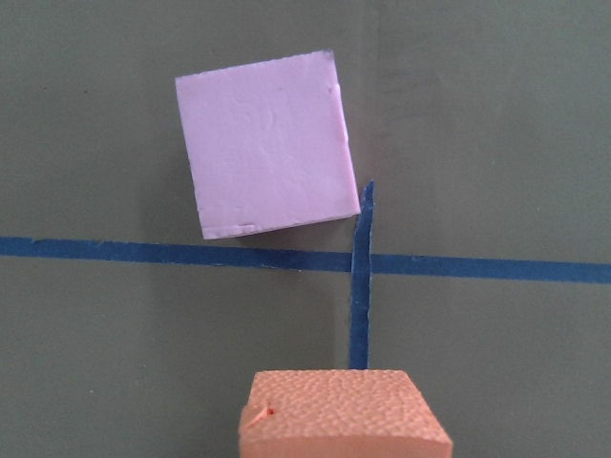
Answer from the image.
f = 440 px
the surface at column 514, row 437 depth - 22 cm
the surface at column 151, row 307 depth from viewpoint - 22 cm
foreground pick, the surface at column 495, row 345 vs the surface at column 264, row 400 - the surface at column 264, row 400
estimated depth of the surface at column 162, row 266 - 22 cm
